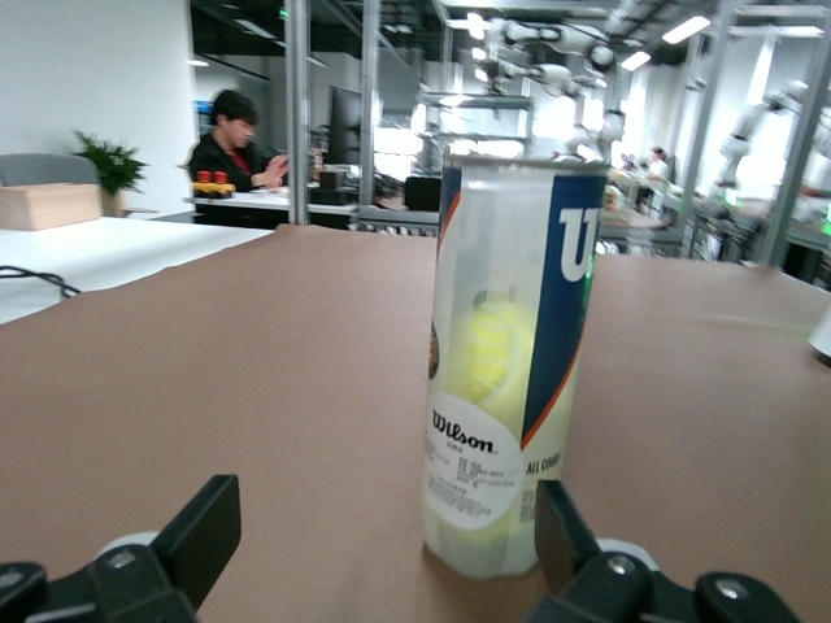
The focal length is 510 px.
Vertical misalignment, gripper frame, to the can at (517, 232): how much and which way? -> 9.2cm up
What lateral offset separates the can from the gripper's fingertips? -> 4.9cm right
Determine if the end effector, advanced 8cm along its pointing direction, would still be short of the can. (yes/no) -> no
